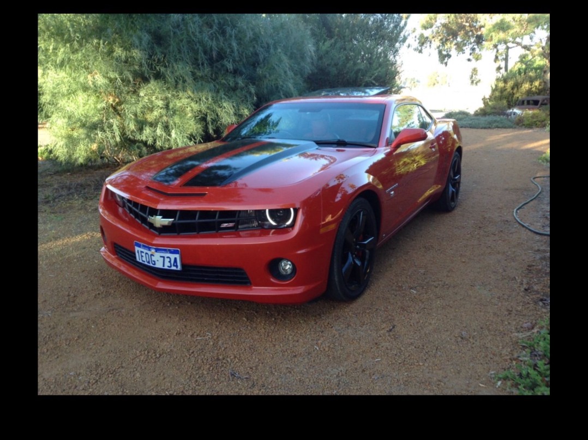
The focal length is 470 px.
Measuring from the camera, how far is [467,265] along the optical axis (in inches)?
156

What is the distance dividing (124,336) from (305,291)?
3.83ft

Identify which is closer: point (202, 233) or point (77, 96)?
point (202, 233)

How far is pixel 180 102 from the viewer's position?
7.08m

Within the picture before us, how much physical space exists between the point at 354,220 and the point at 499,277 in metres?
1.35

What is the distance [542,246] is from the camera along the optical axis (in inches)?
169

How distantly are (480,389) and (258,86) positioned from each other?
258 inches

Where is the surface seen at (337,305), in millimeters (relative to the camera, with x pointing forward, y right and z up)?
(3281, 304, -603)

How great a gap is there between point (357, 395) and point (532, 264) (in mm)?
2341

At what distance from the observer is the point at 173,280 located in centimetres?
299

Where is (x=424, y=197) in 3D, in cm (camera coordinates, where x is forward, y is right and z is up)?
(459, 128, 22)

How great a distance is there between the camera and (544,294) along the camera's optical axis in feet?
11.0

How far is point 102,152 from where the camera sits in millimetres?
7688

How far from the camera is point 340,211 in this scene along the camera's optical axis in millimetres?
2984

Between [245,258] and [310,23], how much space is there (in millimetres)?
11987

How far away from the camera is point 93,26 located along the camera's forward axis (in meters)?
6.61

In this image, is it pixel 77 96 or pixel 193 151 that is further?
pixel 77 96

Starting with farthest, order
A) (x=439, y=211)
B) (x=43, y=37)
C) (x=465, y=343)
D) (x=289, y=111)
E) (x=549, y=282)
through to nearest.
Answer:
(x=43, y=37), (x=439, y=211), (x=289, y=111), (x=549, y=282), (x=465, y=343)

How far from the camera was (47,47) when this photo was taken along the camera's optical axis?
6.79m

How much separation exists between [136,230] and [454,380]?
6.96 feet

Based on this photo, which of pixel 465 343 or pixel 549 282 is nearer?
pixel 465 343

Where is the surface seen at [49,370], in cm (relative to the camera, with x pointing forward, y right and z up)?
(260, -136, -83)

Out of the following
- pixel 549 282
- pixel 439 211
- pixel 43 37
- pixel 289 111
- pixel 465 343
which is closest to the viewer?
pixel 465 343
